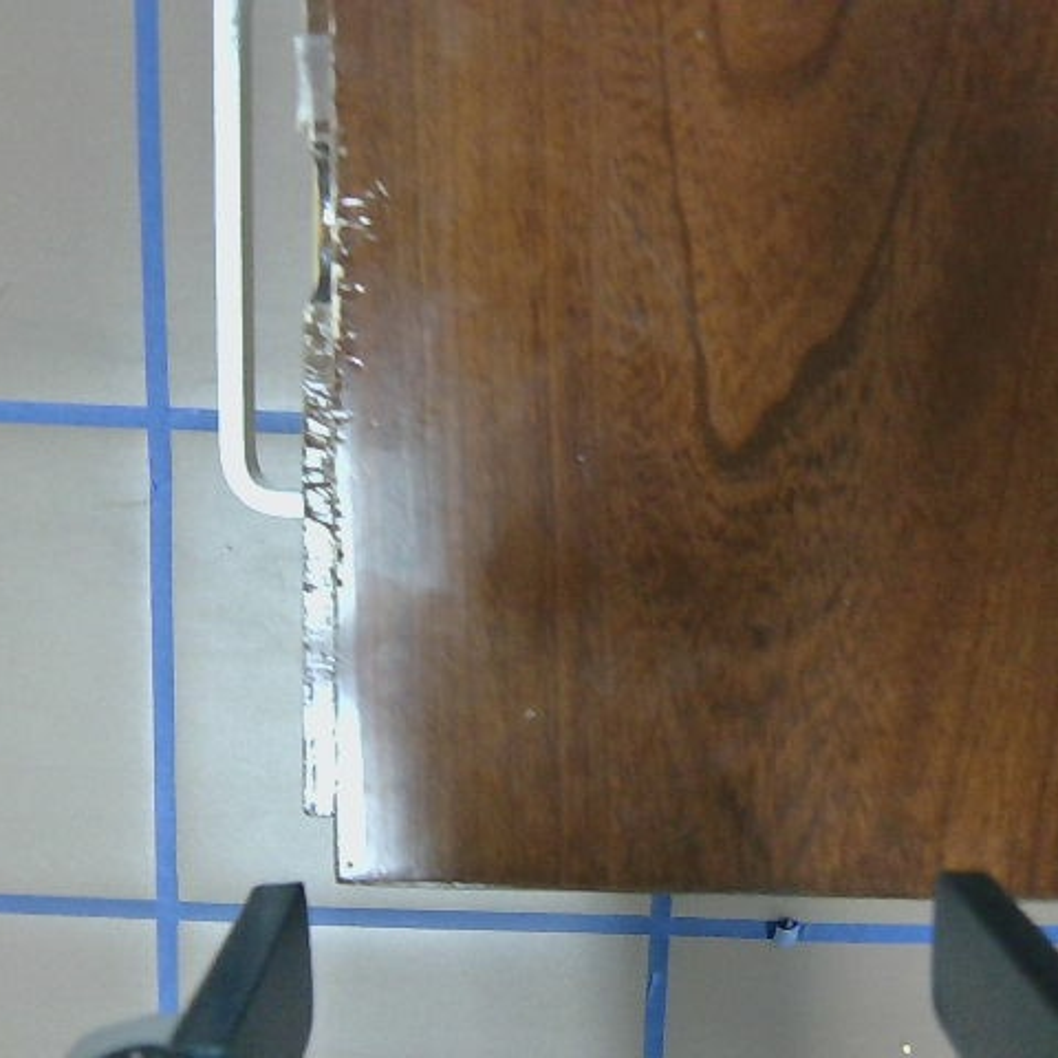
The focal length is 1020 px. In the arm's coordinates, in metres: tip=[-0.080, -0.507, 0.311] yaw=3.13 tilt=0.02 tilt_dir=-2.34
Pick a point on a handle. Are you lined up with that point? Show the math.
Handle: at (243, 402)
Going straight down, the gripper lands at: (581, 714)
Gap right in the picture ≈ -0.098 m
Gap up in the picture ≈ 0.084 m
Picture right, in the arm's axes = (cos(yaw), sin(yaw)) = (cos(3.13), sin(3.13)) = (-1.000, 0.012)
Picture up, in the arm's axes = (-sin(yaw), cos(yaw)) = (-0.012, -1.000)
Move = gap right × picture right + gap up × picture up = -0.098 × (-1.000, 0.012) + 0.084 × (-0.012, -1.000) = (0.097, -0.085) m
Goal = tip + move = (-0.080, -0.507) + (0.097, -0.085) = (0.017, -0.592) m
Distance to move = √(0.097² + (-0.085)²) = 0.129 m
Lined up (within 0.02 m)? 0.129 ≥ 0.02, so no
